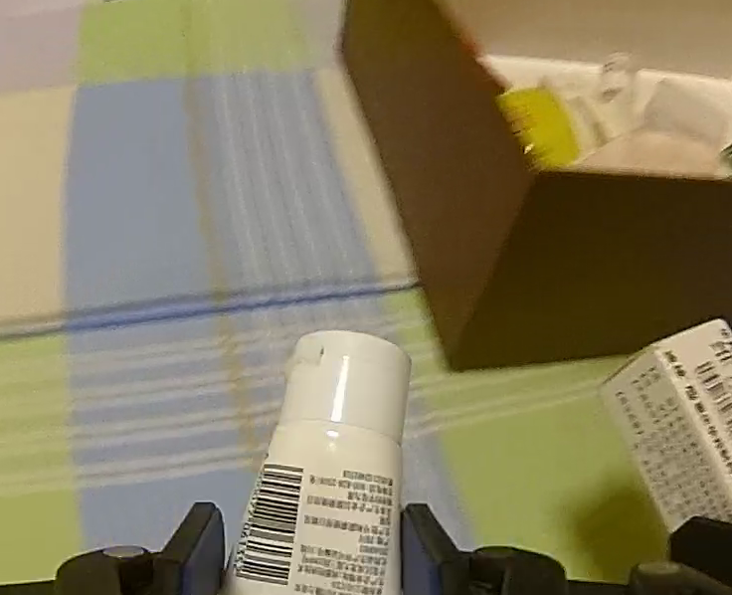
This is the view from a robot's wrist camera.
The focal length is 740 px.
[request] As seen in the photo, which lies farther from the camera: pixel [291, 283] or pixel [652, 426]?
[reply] Pixel [291, 283].
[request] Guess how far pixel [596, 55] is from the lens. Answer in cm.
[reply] About 51.2 cm.
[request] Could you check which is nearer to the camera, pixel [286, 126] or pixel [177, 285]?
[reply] Pixel [177, 285].
